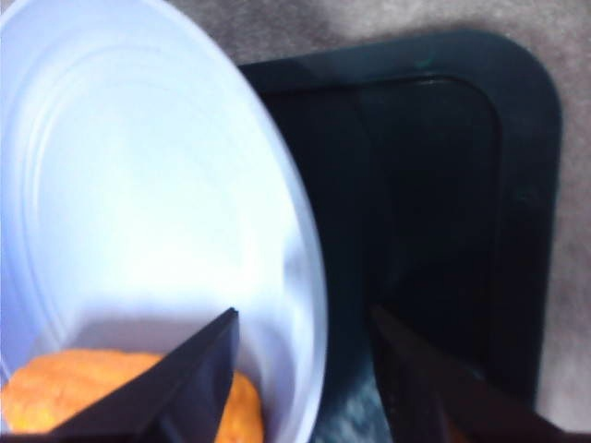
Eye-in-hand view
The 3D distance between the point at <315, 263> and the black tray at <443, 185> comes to 4.4 cm.
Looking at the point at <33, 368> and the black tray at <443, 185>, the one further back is the point at <33, 368>.
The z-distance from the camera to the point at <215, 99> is 13.2 cm.
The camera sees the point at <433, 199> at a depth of 11.0 cm.
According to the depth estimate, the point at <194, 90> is 13.7 cm from the camera.
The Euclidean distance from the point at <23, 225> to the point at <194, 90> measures 13.4 cm.
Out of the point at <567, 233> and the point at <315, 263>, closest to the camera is the point at <567, 233>.
